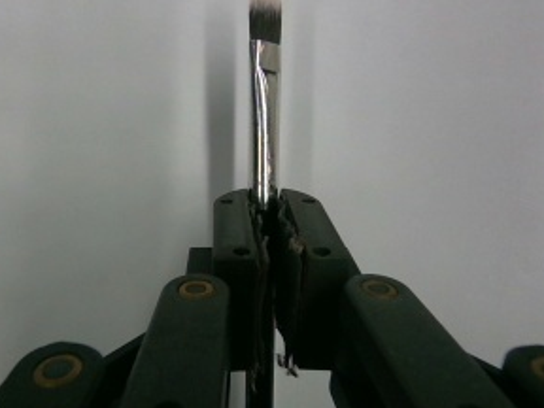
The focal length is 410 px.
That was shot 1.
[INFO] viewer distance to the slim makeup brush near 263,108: 11.8 cm.
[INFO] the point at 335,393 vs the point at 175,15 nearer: The point at 335,393.
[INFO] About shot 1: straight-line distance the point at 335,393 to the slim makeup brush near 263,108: 7.5 cm.
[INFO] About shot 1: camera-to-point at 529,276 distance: 14.3 cm.
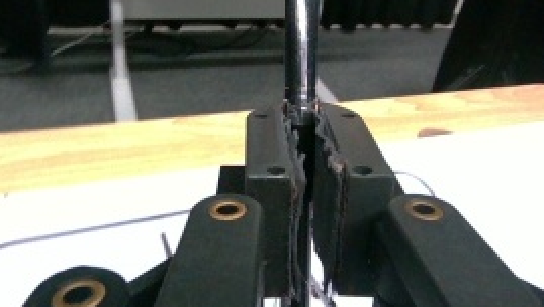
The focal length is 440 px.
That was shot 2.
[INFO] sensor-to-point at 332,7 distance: 214.3 cm.
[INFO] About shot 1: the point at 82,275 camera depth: 12.8 cm.
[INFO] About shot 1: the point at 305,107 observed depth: 13.6 cm.
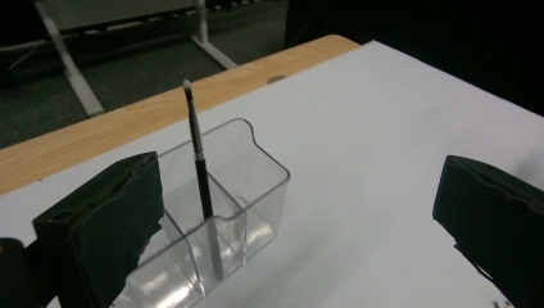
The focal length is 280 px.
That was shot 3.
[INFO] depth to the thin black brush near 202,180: 18.9 cm.
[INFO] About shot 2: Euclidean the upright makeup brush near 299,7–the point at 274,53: 184.8 cm.
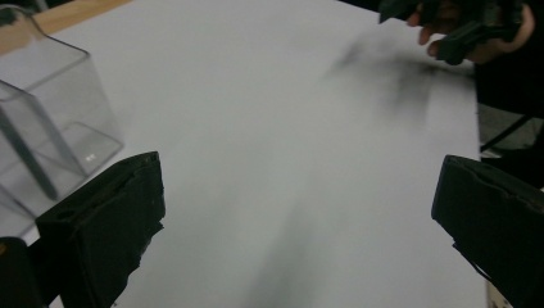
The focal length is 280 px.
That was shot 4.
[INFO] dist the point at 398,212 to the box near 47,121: 26.1 cm.
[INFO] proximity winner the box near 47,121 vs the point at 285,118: The box near 47,121.
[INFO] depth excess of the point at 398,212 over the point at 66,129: 5.3 cm.
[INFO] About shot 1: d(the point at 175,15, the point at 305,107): 5.2 cm.
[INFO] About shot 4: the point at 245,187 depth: 23.0 cm.
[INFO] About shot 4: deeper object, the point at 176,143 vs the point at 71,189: The point at 176,143.
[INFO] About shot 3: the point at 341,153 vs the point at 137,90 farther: The point at 137,90.
